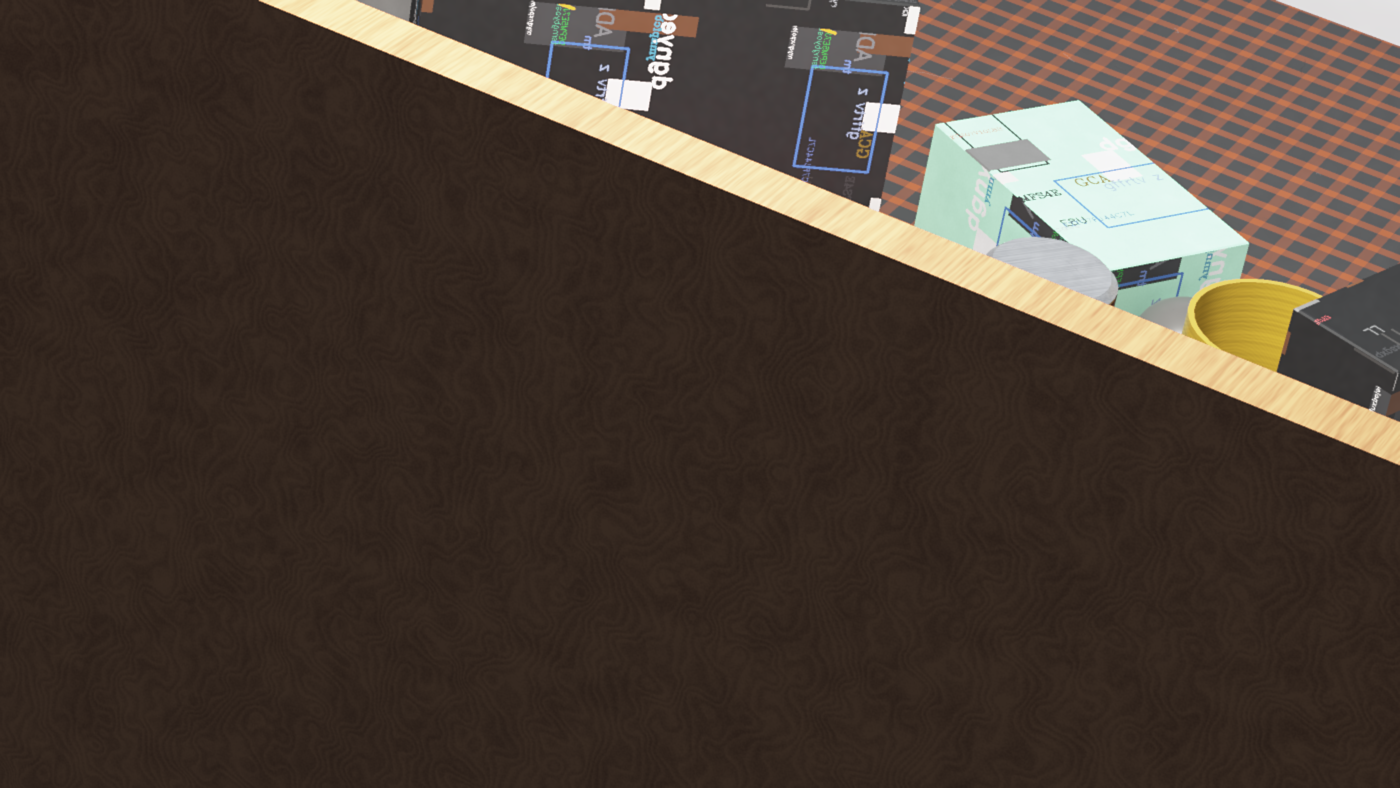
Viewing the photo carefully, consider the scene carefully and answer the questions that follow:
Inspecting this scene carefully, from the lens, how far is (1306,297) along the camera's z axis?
2019 mm

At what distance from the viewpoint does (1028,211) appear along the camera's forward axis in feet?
6.93

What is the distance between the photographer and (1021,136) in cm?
217.2

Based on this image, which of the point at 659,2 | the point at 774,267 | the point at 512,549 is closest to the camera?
the point at 774,267

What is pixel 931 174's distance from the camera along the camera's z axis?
218.1 centimetres

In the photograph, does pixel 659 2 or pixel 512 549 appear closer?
pixel 512 549

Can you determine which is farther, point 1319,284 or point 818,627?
point 1319,284

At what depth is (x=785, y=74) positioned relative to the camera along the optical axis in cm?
176.3

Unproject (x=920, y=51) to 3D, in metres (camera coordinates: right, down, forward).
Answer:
(0.129, -0.200, 2.382)

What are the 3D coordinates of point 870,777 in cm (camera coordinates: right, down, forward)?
(5.0, 11.2, 119.7)

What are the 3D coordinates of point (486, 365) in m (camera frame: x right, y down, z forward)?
(-0.063, -0.008, 1.201)

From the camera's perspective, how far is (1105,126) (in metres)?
2.20

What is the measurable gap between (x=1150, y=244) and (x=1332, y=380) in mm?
302

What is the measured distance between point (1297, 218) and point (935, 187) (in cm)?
23.2

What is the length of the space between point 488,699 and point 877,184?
59.0cm

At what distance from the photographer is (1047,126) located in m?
2.19

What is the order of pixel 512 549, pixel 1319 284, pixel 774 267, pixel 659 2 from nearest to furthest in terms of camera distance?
pixel 774 267 → pixel 512 549 → pixel 659 2 → pixel 1319 284

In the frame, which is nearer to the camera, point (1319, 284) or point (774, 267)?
point (774, 267)

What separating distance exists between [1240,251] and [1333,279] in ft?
0.44

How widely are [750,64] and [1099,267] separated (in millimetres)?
272

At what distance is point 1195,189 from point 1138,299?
0.22 meters

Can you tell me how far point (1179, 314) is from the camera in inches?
81.24

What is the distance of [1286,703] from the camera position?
111.5 cm
